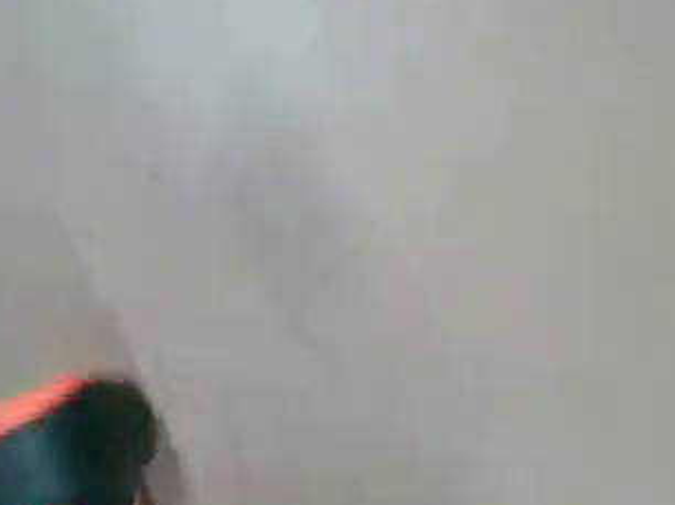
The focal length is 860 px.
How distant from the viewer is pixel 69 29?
0.257 metres

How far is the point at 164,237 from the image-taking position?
0.254 m

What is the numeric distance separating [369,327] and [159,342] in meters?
0.063

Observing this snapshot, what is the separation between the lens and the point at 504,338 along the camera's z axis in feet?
0.843

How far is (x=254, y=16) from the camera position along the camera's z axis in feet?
0.854

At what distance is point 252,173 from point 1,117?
0.077 m

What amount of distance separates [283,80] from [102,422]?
0.115m

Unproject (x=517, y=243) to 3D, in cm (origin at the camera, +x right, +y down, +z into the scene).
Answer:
(5.4, -0.2, 25.9)

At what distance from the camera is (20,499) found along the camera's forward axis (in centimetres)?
18.6

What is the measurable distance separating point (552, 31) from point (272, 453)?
0.497 feet

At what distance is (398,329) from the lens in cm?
25.6

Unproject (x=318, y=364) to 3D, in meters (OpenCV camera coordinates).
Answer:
(-0.006, 0.034, 0.254)

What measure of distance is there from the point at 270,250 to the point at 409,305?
4.5 cm

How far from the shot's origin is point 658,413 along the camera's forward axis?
0.258 metres

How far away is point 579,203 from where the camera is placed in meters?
0.261

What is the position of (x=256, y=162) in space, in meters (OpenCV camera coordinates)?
(-0.024, -0.027, 0.257)

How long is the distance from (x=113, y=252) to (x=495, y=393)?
0.398ft

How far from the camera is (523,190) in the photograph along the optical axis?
0.261 m
